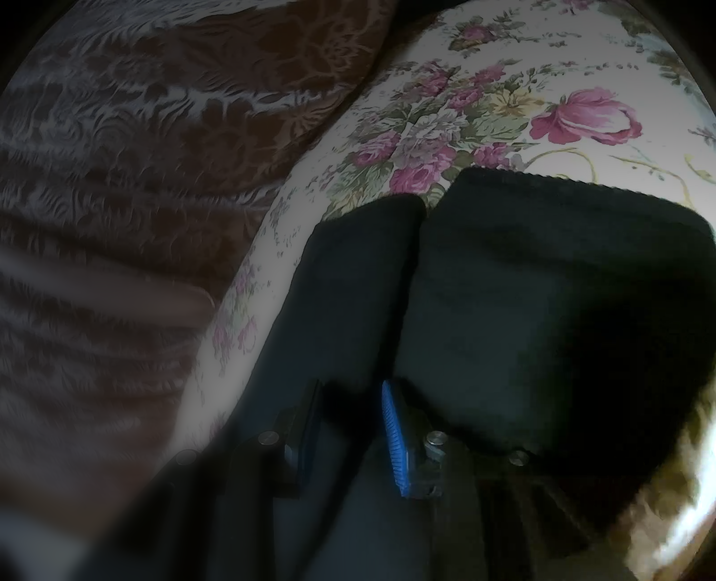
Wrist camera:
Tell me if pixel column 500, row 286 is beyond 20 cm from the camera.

Nope.

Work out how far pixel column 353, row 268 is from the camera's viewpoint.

Approx. 15.8 cm.

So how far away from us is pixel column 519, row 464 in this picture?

Approx. 6.0 cm.

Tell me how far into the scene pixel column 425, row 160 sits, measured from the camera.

Approx. 17.8 cm.

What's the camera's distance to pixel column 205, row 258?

Approx. 47.1 cm.

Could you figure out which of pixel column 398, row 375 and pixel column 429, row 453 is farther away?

Pixel column 398, row 375.

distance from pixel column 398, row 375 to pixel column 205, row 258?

Approx. 48.1 cm.

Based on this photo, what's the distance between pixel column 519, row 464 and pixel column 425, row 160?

Approx. 19.6 cm.

